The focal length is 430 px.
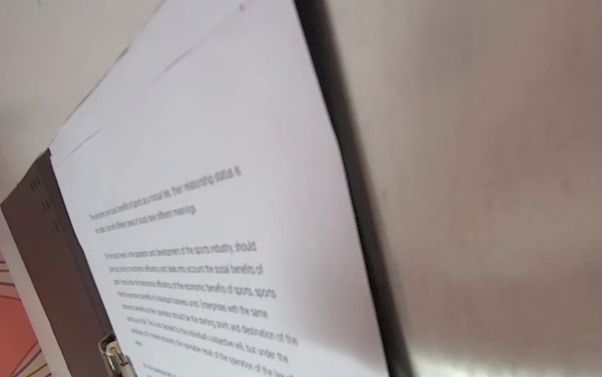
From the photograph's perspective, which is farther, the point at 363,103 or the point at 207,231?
the point at 207,231

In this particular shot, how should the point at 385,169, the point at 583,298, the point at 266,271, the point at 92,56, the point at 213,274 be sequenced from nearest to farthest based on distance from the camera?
1. the point at 583,298
2. the point at 385,169
3. the point at 266,271
4. the point at 213,274
5. the point at 92,56

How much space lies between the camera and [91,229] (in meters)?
0.25

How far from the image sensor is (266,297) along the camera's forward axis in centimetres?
12.4

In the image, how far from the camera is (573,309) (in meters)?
0.06

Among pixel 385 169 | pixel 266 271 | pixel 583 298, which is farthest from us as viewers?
pixel 266 271

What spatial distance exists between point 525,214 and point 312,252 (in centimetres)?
5.2

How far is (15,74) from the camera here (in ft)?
0.89

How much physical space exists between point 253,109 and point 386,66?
0.04m

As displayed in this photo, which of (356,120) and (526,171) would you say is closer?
(526,171)

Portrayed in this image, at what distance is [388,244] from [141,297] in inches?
6.54

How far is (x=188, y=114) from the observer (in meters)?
0.13

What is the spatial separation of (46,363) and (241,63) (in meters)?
0.72

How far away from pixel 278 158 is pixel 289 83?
17 mm

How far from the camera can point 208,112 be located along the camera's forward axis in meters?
0.12

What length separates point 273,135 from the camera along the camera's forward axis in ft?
0.34

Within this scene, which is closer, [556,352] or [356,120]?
[556,352]

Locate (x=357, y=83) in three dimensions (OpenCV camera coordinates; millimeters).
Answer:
(11, -18, 83)

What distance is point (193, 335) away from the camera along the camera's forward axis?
0.570ft

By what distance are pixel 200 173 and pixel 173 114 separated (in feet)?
0.06

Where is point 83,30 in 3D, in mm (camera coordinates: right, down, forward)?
(-81, -54, 176)

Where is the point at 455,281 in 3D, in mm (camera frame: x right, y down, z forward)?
(28, 16, 76)

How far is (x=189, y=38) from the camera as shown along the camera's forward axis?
0.397 ft
